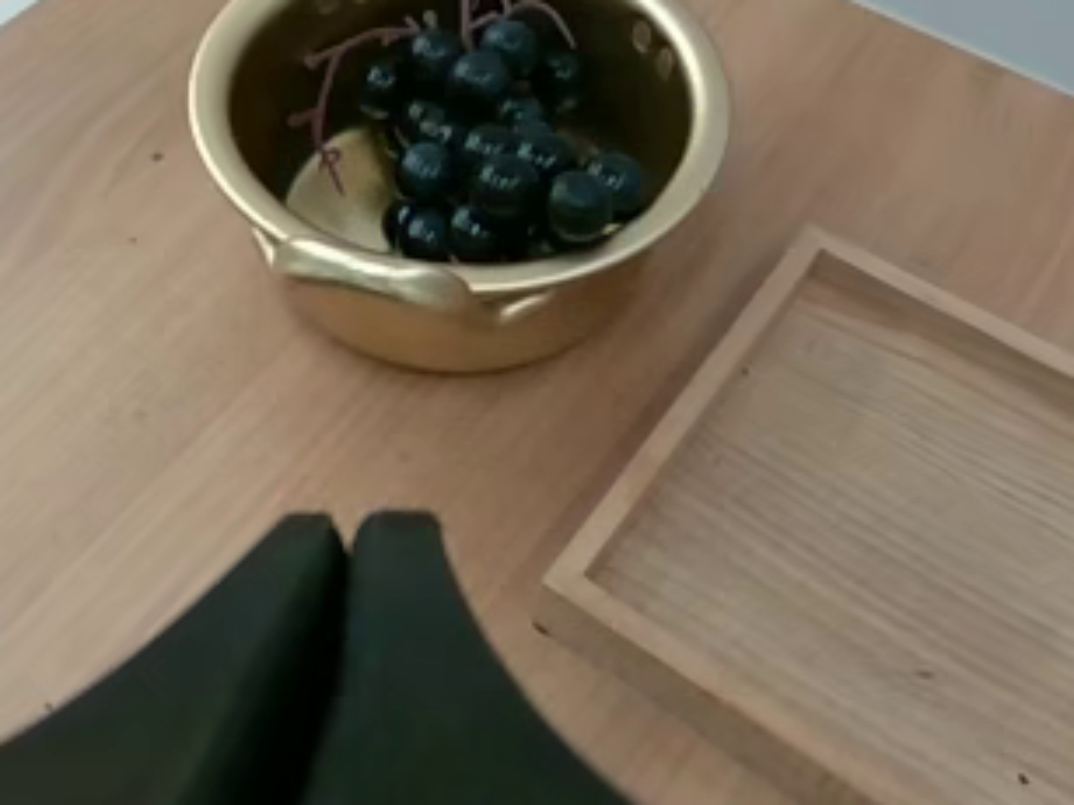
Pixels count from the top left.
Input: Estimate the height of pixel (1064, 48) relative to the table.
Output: Approx. 1.8 cm.
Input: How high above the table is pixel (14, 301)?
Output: Approx. 0.0 cm.
